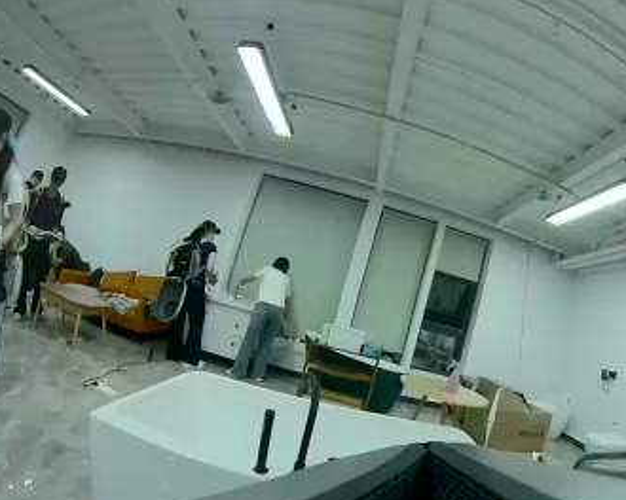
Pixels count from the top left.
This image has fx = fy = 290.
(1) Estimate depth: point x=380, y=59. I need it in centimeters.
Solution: roughly 194.9 cm
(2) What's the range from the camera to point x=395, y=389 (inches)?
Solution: roughly 103.9 in
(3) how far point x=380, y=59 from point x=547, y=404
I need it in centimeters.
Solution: roughly 388.9 cm
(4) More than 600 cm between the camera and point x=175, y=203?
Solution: no
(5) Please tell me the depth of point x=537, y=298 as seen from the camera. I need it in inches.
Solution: roughly 121.5 in
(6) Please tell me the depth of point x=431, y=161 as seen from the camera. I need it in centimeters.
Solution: roughly 290.1 cm
